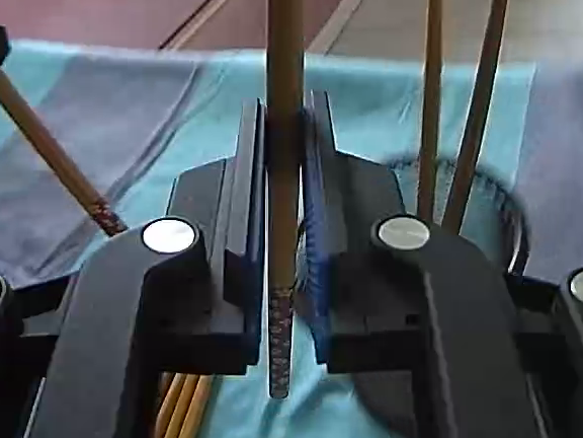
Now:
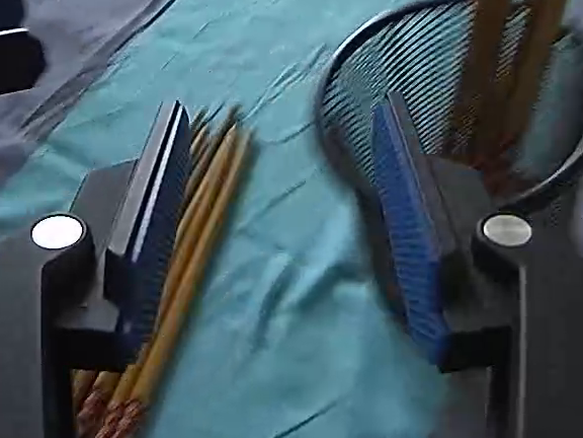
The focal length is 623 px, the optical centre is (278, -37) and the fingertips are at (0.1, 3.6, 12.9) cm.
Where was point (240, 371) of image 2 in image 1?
out of view
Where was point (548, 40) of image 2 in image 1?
[467, 185]
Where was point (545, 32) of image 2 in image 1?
[464, 180]
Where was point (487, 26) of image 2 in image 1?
[424, 182]
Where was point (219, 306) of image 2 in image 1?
[227, 420]
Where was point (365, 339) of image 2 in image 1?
out of view
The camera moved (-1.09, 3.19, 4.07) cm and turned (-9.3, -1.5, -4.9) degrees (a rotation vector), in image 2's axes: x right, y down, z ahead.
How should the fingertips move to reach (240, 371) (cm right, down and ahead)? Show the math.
Same point in image 1: out of view, so can't triangulate
Estimated depth ≈ 19.9 cm
Right of the camera ≈ -1.4 cm
Down from the camera ≈ 15.4 cm
Offset = (right, down, depth) − fingertips = (-1.4, 15.4, 19.9) − (0.1, 3.6, 12.9) = (-1.5, 11.8, 7.0) cm
Between the fingers? no
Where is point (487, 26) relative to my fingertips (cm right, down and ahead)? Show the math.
Same point in image 1: (424, 182)
Lens distortion: significant, but it mostly cancels in the depth
Without the rotation = (424, 182) rotated by (9.3, 1.5, 4.9) degrees = (420, 86)
Disparity in x = 420 − 487 = -67 px
Pixels from centre = 420 − 278 = 142 px
Depth = (focal length × move right − pixels from centre × move ahead) ÷ disparity = (623 × (-1.09) − 142 × 4.07) ÷ (-67) = (-679.07 − 577.94) ÷ (-67) = -1257.01 ÷ (-67) = 18.8 cm
Right of the camera ≈ 6.6 cm
Down from the camera ≈ 2.0 cm
Offset = (right, down, depth) − fingertips = (6.6, 2.0, 18.8) − (0.1, 3.6, 12.9) = (6.5, -1.6, 5.9) cm
Between the fingers? no
